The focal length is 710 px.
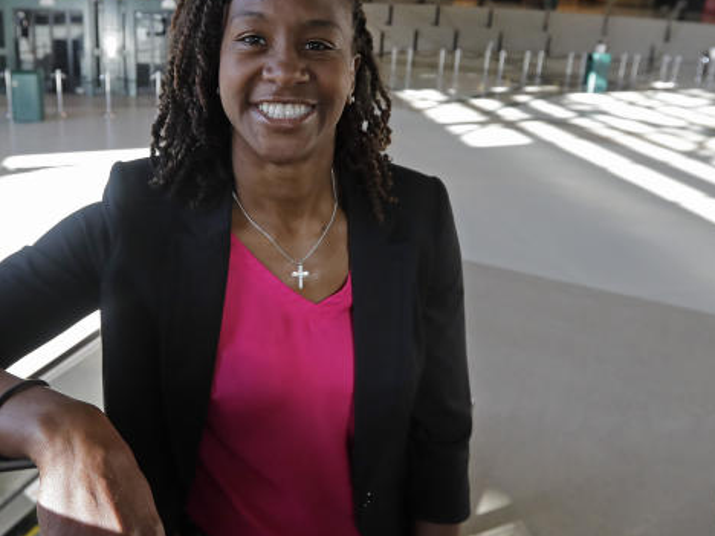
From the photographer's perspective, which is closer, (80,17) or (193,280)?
(193,280)

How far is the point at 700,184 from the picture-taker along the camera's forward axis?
9.77 metres

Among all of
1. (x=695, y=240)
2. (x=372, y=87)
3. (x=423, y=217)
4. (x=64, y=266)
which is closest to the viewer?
(x=64, y=266)

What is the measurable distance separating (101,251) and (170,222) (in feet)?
0.46

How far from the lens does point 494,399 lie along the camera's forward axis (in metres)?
4.82

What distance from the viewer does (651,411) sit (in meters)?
4.86

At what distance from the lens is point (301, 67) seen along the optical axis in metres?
1.31

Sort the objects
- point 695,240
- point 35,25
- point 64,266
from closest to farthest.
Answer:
point 64,266 < point 695,240 < point 35,25

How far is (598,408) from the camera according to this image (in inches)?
191

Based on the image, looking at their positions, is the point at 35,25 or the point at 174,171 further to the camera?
the point at 35,25

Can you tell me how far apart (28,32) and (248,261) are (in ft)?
45.8

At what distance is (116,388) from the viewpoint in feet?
4.20

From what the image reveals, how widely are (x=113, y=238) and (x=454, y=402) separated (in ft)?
2.54

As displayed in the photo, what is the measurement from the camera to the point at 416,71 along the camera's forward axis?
19.2 metres

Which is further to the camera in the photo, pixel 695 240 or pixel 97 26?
pixel 97 26

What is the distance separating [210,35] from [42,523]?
1034mm

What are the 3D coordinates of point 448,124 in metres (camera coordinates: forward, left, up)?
(12.37, -1.57, 2.56)

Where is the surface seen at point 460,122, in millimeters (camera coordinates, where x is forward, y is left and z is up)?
(12547, -1807, 2617)

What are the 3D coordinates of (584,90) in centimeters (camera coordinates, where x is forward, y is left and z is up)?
(1668, -528, 421)

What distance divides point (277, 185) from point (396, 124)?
415 inches

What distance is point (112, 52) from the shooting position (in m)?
13.5

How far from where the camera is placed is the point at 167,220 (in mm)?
1330

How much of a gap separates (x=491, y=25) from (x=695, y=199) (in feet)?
63.2
